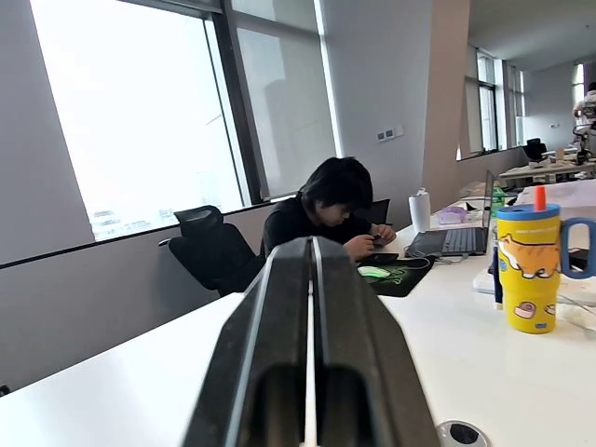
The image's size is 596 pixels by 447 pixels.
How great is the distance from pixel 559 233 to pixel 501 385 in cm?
23.3

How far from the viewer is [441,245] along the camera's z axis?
852mm

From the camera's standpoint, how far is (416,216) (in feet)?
3.552

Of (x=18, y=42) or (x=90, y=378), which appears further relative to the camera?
(x=18, y=42)

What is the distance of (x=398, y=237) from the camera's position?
107.4 cm

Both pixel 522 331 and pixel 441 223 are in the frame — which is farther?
pixel 441 223

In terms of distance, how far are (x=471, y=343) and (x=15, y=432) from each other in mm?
722

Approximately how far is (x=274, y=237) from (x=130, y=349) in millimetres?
510

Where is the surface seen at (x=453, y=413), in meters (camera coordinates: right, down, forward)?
(0.170, 0.198, 0.318)

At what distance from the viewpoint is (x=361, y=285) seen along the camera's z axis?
0.233 ft

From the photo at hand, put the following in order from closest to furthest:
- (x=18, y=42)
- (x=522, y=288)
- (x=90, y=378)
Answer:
1. (x=522, y=288)
2. (x=90, y=378)
3. (x=18, y=42)

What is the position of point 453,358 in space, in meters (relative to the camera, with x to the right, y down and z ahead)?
(0.218, 0.174, 0.409)

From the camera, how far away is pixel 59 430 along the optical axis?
0.418m

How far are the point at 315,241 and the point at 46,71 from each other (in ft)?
6.183

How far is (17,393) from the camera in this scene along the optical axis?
53.7cm

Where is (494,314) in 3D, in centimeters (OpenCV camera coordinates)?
(33.4, 13.3, 49.1)

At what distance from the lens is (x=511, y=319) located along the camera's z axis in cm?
44.5

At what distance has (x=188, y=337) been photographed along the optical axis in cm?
62.7

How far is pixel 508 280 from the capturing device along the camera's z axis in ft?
1.428

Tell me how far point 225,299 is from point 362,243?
1.468 feet

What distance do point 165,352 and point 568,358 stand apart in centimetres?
67.2

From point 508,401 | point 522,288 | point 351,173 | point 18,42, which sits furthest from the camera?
point 18,42

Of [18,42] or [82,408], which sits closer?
[82,408]
